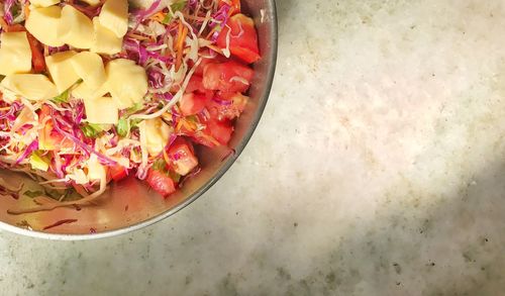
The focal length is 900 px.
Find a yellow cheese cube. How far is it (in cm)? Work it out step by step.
Position in the image: (126, 82)
Endpoints: (117, 59), (133, 104)
Apparent size = sqrt((133 - 117)**2 + (104 - 59)**2) = 48 px
Actual size ~ 2.5 cm
Distance from the camera = focal length * actual size / apparent size = 900 * 2.5 / 48 = 46.9 cm
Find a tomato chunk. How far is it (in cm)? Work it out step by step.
Position in the image: (227, 77)
Endpoints: (203, 77), (251, 77)
Apparent size = 251 - 203 = 48 px
Actual size ~ 2.6 cm
Distance from the camera = focal length * actual size / apparent size = 900 * 2.6 / 48 = 48.8 cm
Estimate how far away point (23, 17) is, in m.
0.468
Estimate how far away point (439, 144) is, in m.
0.546
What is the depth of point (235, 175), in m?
0.547
